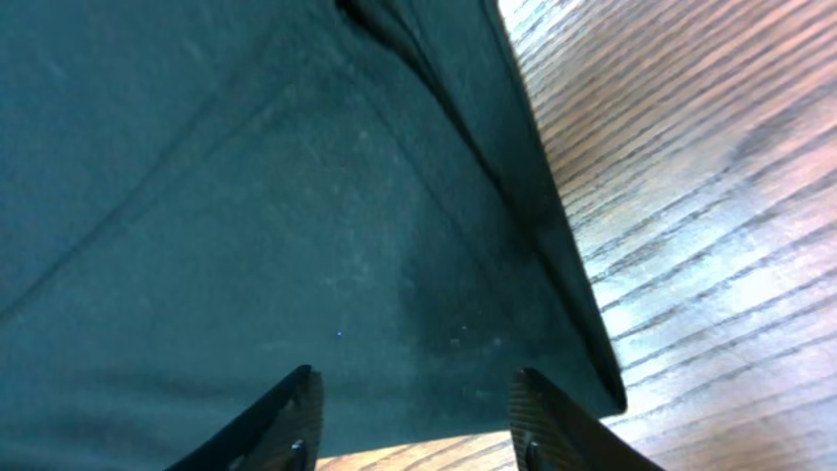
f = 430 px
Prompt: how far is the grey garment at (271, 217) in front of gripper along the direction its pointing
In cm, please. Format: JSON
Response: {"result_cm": 6.4}

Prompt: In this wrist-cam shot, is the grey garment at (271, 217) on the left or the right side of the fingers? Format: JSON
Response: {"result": "left"}

